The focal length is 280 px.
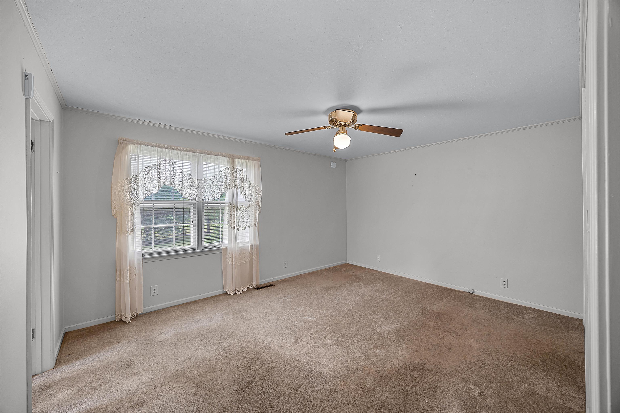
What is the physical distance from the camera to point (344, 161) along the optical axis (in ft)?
20.0

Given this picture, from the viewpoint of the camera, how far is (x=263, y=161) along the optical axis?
4.68 metres

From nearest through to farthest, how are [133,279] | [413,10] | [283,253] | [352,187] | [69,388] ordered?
[413,10]
[69,388]
[133,279]
[283,253]
[352,187]

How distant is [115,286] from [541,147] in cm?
560

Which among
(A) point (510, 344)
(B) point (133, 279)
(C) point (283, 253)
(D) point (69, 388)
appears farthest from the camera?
(C) point (283, 253)

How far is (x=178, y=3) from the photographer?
1.46 meters

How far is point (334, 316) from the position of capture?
3.42m

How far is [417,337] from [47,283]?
3450 mm

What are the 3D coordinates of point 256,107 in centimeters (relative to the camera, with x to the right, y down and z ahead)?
(-58, -106, 295)

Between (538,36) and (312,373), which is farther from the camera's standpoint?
(312,373)

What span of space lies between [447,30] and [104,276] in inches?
159

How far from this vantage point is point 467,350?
8.59ft

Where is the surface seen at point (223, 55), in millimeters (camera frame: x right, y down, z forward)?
(-614, -1070, 1943)

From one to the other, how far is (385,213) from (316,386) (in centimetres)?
374

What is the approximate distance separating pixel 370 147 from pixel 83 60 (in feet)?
12.9

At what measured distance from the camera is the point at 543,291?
3588mm

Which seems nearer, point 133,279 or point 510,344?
point 510,344

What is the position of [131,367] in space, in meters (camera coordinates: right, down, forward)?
(-1.55, 1.40, 2.38)

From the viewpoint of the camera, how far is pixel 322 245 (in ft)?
18.6

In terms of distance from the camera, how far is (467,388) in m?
2.10

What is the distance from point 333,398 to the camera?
2.00 m

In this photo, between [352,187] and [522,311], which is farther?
[352,187]

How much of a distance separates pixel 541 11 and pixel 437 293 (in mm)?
3635
